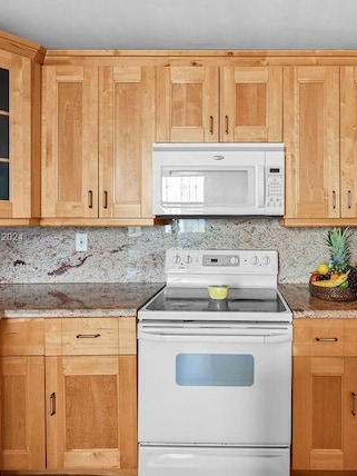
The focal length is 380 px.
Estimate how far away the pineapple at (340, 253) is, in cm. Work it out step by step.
Edge pixels: (338, 227), (338, 274)
Actual size ~ 29.3 cm
Size in pixels = 274 - 227 = 47 px
Depth = focal length * actual size / size in pixels = 380 * 29.3 / 47 = 236.9 cm
